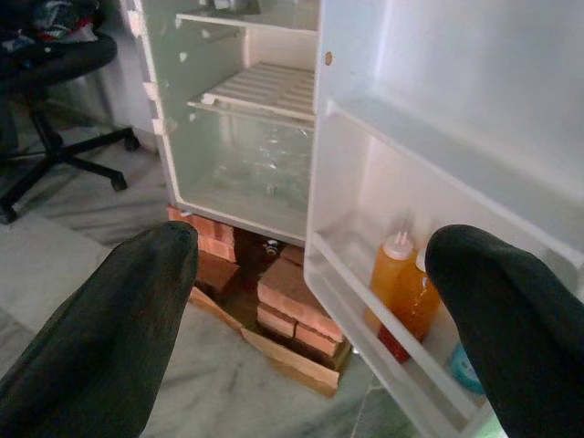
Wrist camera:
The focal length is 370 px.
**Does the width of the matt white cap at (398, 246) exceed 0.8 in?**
yes

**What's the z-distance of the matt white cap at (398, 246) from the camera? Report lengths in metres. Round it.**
0.50 m or so.

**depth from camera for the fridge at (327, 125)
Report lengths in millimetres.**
481 mm, roughly.

